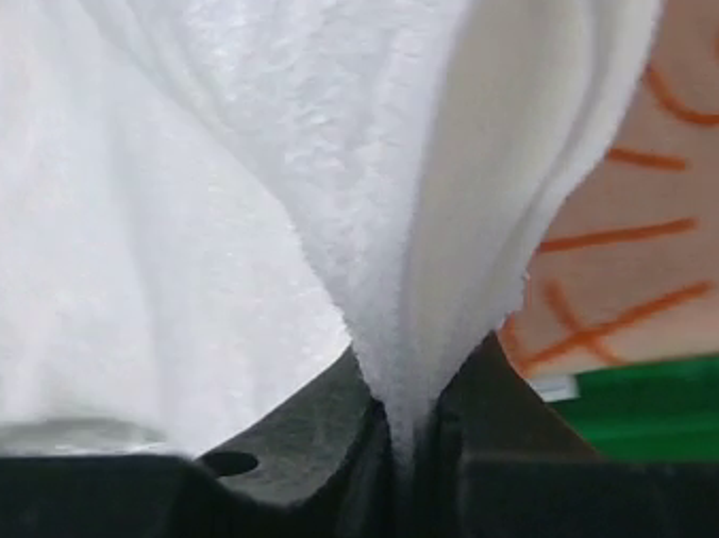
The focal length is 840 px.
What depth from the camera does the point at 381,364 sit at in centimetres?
10.4

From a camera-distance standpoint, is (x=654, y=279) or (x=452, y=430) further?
(x=654, y=279)

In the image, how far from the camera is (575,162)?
0.420 ft

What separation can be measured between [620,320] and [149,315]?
0.495ft

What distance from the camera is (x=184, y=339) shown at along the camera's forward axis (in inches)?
10.46

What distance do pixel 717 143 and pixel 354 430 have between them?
0.701ft

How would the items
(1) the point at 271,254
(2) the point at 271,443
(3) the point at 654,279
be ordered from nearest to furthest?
1. (2) the point at 271,443
2. (1) the point at 271,254
3. (3) the point at 654,279

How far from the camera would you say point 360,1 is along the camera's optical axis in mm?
118

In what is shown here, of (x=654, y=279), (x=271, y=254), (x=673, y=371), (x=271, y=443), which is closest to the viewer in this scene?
(x=271, y=443)

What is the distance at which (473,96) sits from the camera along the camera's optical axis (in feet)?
0.373

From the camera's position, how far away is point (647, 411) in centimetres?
29.2

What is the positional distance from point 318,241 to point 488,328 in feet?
0.092

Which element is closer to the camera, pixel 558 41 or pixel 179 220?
pixel 558 41

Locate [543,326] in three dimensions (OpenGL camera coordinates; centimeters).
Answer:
(6.1, -1.9, -27.6)

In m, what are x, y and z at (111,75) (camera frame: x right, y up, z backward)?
(-0.076, 0.060, -0.263)

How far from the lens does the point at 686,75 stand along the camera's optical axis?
0.255m

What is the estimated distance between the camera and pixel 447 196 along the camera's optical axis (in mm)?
113

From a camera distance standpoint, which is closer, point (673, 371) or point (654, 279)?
point (654, 279)

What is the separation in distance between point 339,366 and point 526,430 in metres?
0.031

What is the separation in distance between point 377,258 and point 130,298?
0.182 m

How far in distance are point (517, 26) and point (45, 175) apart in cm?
20.6

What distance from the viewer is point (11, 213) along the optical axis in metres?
0.289

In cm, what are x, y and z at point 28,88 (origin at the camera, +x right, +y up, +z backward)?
(-10.6, 5.9, -27.9)
